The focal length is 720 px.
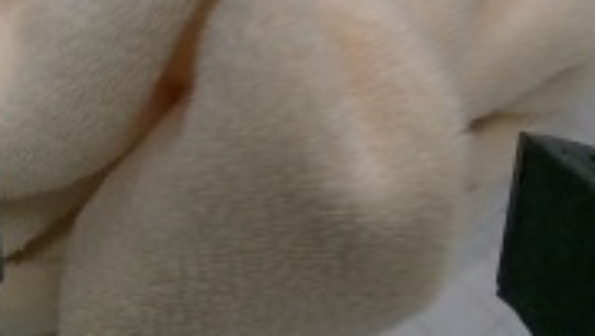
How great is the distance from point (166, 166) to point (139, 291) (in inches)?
1.05

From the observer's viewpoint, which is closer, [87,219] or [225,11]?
[225,11]

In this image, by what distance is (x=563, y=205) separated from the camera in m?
0.096

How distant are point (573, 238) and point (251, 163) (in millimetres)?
52

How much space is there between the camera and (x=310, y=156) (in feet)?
0.404

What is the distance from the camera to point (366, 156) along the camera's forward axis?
0.416ft

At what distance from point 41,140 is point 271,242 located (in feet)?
0.168

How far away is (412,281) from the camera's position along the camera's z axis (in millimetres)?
137

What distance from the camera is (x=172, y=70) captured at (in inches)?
5.41

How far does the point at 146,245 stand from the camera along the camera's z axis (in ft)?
0.453

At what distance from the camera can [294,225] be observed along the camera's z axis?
128 millimetres

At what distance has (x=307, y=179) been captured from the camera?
0.124 meters

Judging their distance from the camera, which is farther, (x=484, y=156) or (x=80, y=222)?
(x=484, y=156)

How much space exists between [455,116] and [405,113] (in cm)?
1.1

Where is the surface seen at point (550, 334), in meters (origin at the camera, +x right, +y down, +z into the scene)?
(0.032, 0.021, 0.099)

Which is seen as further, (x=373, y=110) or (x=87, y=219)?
(x=87, y=219)

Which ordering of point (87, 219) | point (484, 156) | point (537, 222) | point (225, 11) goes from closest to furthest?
point (537, 222), point (225, 11), point (87, 219), point (484, 156)

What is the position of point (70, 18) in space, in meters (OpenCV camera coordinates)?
(-0.045, -0.030, 0.137)

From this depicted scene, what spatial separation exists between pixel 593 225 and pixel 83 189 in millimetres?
107

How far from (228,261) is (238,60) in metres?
0.038

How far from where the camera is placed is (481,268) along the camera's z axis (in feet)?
0.721

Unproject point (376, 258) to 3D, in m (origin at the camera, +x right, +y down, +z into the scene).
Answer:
(0.013, 0.016, 0.131)

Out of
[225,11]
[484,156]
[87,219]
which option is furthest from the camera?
[484,156]
